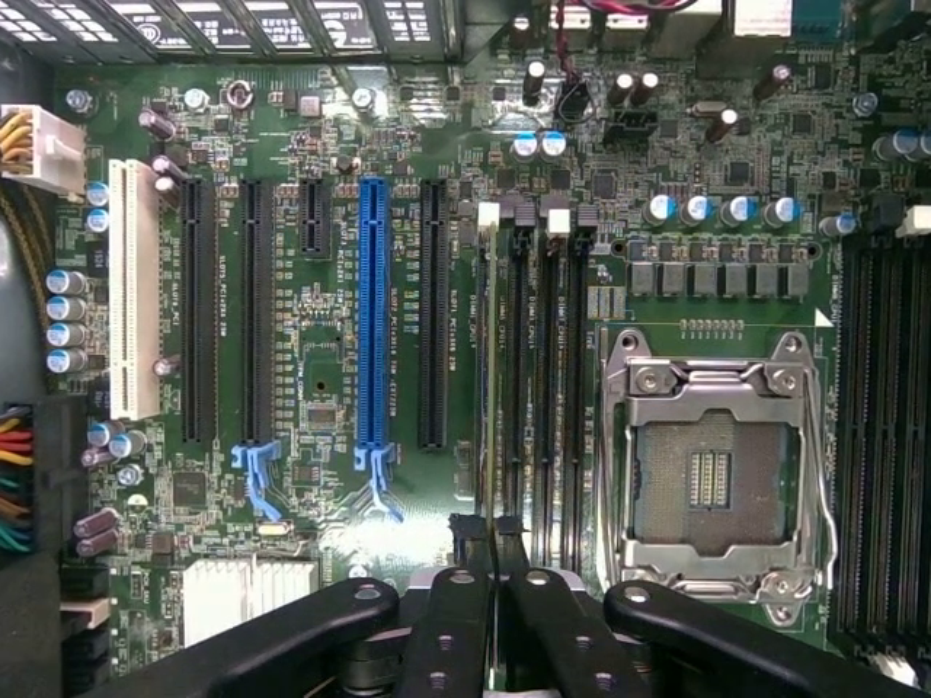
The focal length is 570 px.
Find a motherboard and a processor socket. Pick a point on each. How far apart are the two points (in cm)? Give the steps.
Motherboard: pixel (389, 301), depth ~ 19.9 cm
Processor socket: pixel (713, 498), depth ~ 19.6 cm
Difference in the image plane ~ 13.1 cm
Depth difference = 19.9 - 19.6 = 0.3 cm
Straight-line distance = sqrt(difference in the image plane**2 + depth difference**2) = sqrt(13.1**2 + 0.3**2) = 13.1 cm
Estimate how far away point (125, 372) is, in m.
0.191
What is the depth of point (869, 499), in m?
0.196
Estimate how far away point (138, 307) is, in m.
0.191
